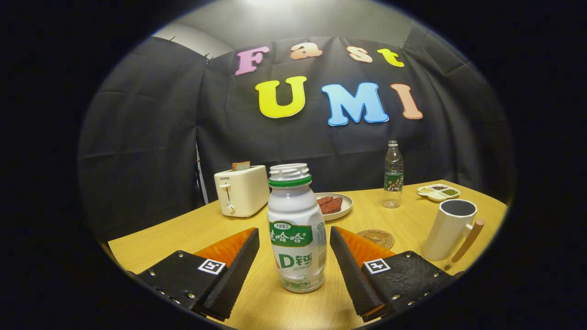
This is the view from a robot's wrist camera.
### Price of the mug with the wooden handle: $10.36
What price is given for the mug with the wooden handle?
The mug with the wooden handle is priced at $10.36.

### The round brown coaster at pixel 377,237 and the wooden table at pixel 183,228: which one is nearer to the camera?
the round brown coaster

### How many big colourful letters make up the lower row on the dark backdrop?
Three letters

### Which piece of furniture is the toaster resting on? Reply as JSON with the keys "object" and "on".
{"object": "toaster", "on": "wooden table"}

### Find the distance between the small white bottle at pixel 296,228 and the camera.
approximately 12 cm

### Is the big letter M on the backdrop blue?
Yes, it is blue

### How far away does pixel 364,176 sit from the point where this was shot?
approximately 76 cm

